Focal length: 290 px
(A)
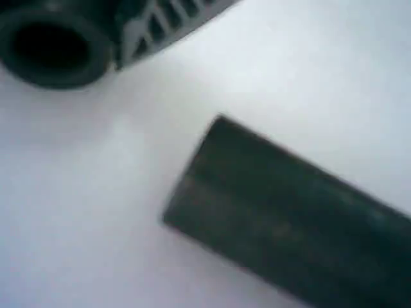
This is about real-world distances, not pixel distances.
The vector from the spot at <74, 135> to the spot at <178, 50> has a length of 5.9cm.
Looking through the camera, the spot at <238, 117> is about 11.4cm away.
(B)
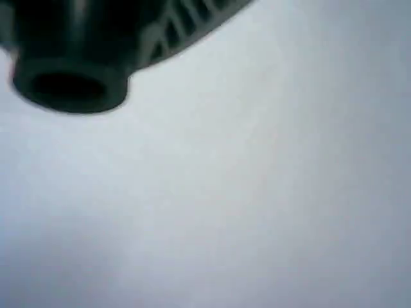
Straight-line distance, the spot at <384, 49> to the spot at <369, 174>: 8.1cm.
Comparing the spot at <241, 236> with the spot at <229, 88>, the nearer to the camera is the spot at <229, 88>.
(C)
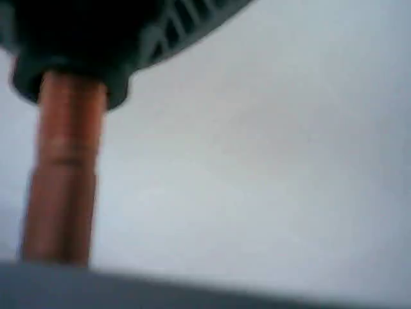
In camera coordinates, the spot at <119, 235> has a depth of 24.4cm.
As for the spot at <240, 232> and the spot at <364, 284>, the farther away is the spot at <240, 232>.
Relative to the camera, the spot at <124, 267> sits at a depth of 22.0cm.
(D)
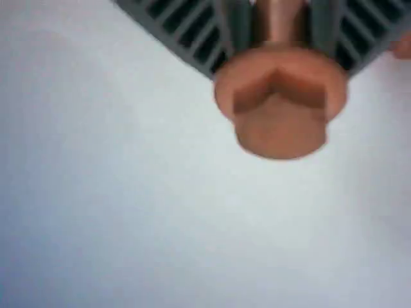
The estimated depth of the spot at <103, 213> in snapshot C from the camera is 25.9cm.
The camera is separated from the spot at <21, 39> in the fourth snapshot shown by 12.7cm.
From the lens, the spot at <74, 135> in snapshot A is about 12.5cm away.
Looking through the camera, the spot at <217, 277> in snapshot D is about 21.0cm away.
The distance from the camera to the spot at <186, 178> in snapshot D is 16.7cm.
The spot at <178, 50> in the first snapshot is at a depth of 10.2cm.
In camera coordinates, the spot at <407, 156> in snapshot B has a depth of 19.1cm.
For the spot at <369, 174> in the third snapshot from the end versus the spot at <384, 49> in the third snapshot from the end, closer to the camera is the spot at <384, 49> in the third snapshot from the end.
